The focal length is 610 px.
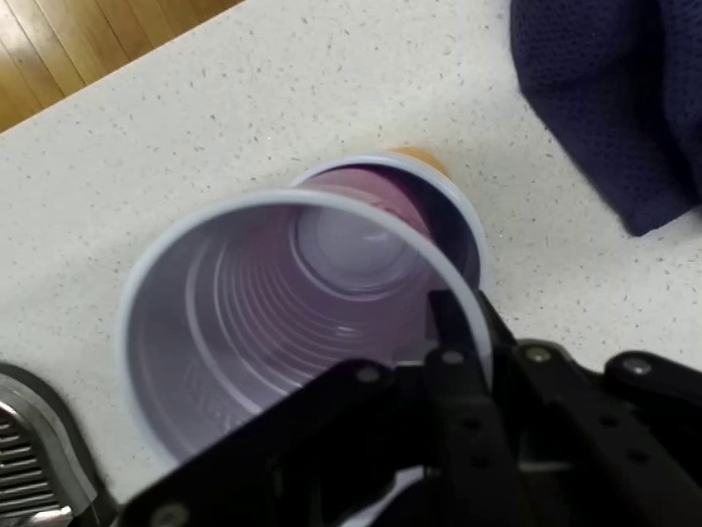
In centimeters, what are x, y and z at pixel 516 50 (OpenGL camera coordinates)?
(8.6, 11.1, -31.8)

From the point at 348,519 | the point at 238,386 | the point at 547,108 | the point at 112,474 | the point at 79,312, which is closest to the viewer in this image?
the point at 348,519

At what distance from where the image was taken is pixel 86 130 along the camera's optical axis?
37.5cm

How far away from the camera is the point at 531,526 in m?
0.074

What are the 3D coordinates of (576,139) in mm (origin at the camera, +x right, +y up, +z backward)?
(123, 68, -333)

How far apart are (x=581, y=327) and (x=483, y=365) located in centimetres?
26.9

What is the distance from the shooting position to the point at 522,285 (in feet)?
1.230

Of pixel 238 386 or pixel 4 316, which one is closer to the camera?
pixel 238 386

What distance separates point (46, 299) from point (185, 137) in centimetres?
16.5

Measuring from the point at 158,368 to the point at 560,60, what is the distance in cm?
25.1

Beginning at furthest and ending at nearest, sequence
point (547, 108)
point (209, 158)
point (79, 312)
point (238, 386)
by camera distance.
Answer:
1. point (79, 312)
2. point (209, 158)
3. point (547, 108)
4. point (238, 386)

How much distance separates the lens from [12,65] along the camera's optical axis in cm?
122.8

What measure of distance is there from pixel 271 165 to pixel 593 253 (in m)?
0.199

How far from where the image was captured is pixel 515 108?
1.098 feet

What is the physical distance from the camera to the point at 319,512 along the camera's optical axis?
0.364ft

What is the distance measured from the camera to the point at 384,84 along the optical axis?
33.9cm

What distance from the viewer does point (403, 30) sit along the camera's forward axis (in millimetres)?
327

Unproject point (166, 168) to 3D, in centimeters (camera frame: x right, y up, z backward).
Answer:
(-11.4, 5.9, -37.7)

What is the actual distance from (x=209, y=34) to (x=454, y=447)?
0.310 metres

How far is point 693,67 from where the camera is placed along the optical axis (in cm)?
28.5

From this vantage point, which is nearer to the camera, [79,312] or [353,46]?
[353,46]

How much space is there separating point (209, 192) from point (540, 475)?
1.042 ft

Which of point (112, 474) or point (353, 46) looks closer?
point (353, 46)
